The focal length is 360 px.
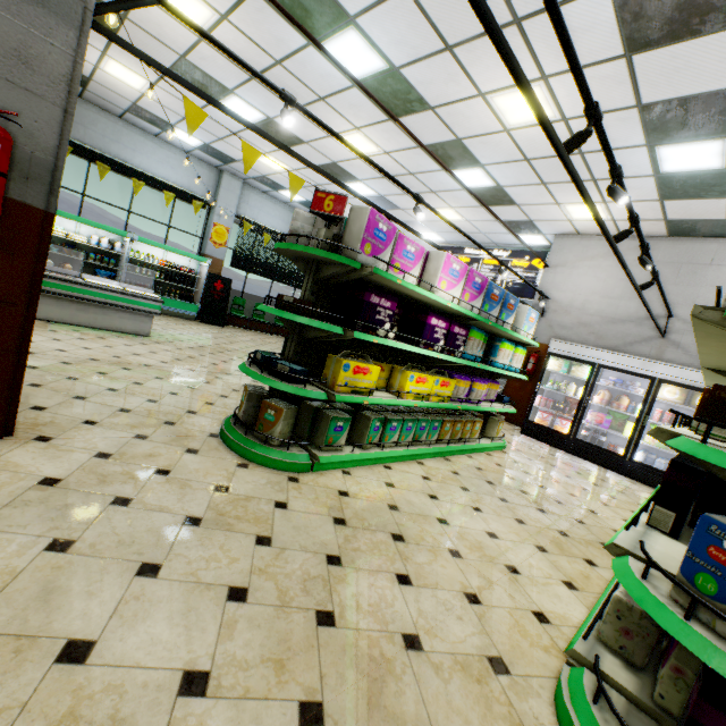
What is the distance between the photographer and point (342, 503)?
115 inches

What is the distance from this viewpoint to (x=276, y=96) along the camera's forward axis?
6723 millimetres

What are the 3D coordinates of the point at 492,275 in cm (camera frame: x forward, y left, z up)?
(1171, -419, 284)

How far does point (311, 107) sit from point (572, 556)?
7.85m

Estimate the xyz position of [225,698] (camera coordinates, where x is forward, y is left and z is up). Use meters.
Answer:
(1.31, 0.50, -1.21)

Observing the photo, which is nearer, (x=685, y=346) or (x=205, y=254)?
(x=685, y=346)

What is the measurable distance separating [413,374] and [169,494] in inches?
102

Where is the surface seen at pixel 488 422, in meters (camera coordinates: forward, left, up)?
(6.20, -2.14, -1.02)

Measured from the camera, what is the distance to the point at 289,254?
3.53m

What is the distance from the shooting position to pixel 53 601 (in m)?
1.47

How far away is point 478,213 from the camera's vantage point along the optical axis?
31.0 ft

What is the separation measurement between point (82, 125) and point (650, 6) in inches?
478

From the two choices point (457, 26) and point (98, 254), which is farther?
point (98, 254)

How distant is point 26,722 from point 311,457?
2.37 meters

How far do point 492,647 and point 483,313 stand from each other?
12.1 feet

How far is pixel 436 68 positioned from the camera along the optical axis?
491 cm

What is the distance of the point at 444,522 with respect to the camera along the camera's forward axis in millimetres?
3094

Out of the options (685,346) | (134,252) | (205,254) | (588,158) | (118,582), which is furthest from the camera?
(205,254)

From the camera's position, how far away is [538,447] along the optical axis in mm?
7449

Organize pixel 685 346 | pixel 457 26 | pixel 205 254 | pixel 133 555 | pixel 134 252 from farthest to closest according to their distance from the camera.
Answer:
pixel 205 254 → pixel 134 252 → pixel 685 346 → pixel 457 26 → pixel 133 555

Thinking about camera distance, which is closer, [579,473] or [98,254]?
[579,473]

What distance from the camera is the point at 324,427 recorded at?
3.47m

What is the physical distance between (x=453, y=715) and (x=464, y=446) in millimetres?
3971
